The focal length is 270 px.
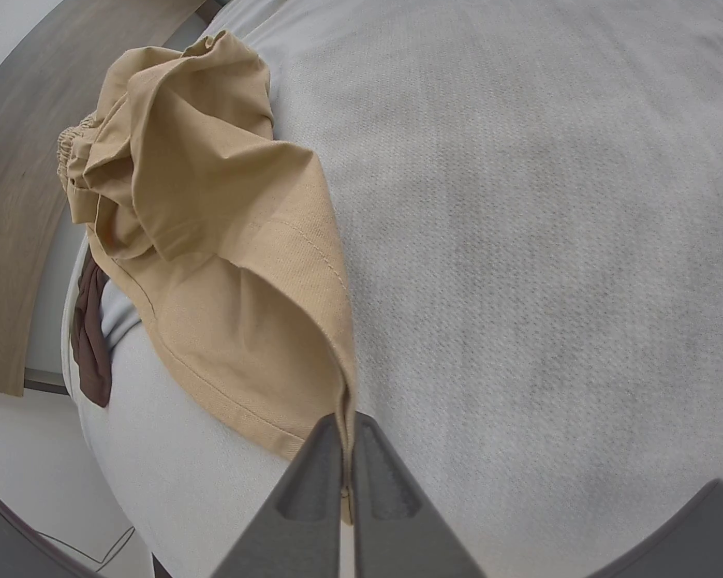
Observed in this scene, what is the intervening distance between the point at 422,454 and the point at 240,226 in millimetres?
120

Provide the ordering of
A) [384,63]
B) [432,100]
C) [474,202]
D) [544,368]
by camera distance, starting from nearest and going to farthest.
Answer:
[544,368]
[474,202]
[432,100]
[384,63]

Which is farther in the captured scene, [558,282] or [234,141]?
[234,141]

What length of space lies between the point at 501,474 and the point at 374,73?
8.09 inches

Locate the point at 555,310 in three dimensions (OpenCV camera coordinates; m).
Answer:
(0.061, 0.007, 0.074)

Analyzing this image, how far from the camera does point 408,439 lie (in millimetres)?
84

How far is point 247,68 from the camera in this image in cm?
13.3

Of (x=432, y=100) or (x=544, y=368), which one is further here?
(x=432, y=100)

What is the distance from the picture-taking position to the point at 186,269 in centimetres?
14.1

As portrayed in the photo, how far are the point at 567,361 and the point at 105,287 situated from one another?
35.7cm

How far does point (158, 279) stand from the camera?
155 millimetres

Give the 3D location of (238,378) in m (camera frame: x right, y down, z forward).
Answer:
(-0.057, 0.042, 0.115)

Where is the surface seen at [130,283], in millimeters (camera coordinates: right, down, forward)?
(-191, -2, 177)

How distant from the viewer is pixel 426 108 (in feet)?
0.375

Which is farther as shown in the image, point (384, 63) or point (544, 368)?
point (384, 63)

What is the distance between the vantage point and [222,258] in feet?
0.437

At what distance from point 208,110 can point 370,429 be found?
17.1 cm

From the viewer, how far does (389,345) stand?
0.315ft

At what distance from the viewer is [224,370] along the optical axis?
119 mm

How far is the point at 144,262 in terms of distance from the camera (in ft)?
0.553

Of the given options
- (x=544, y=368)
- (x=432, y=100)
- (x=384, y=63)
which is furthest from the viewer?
(x=384, y=63)

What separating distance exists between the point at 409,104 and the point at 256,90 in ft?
0.330

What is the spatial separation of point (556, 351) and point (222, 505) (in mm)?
171
